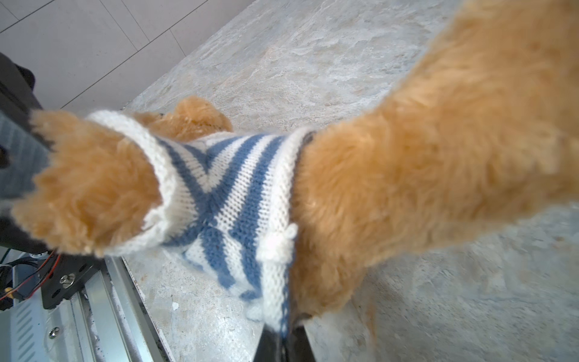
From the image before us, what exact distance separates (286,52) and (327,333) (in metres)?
0.42

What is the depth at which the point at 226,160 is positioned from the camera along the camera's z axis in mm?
90

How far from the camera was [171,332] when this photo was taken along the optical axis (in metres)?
0.19

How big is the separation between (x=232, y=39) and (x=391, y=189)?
1.864 feet

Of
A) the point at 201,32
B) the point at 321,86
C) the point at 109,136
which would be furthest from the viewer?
the point at 201,32

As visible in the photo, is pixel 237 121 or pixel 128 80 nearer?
pixel 237 121

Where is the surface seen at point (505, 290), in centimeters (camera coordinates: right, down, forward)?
(16.0, 6.2, 14.4)

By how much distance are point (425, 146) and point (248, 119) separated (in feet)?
0.96

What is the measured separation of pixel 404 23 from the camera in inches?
12.90

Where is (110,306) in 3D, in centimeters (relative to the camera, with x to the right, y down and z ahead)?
(-18.6, 11.5, 22.5)

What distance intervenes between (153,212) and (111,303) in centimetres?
23.3

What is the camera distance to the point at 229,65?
1.386ft

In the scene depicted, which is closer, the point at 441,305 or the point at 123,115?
the point at 123,115

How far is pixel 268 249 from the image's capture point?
6.9cm

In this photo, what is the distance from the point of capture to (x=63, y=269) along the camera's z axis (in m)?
0.25

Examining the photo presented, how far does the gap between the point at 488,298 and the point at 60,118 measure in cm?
25.6

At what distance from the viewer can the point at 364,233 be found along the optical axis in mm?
66

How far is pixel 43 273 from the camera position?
0.838 ft

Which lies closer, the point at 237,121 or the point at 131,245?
the point at 131,245

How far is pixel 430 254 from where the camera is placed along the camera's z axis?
6.57 inches

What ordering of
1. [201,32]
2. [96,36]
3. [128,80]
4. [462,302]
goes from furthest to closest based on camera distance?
[201,32]
[128,80]
[96,36]
[462,302]

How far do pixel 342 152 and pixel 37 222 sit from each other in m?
0.10

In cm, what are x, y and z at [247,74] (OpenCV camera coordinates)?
(-6.0, -21.2, 38.5)
